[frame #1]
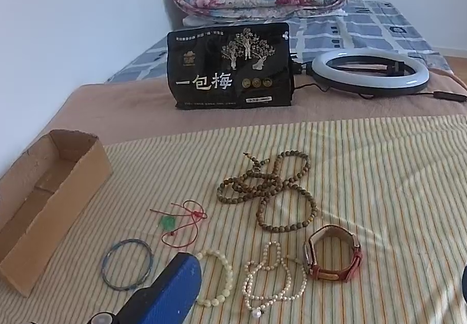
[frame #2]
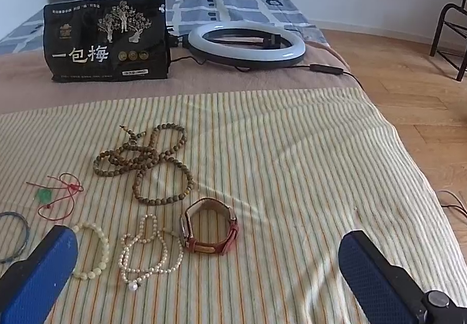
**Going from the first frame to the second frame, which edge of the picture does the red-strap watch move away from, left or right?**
right

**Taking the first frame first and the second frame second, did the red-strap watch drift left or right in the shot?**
left

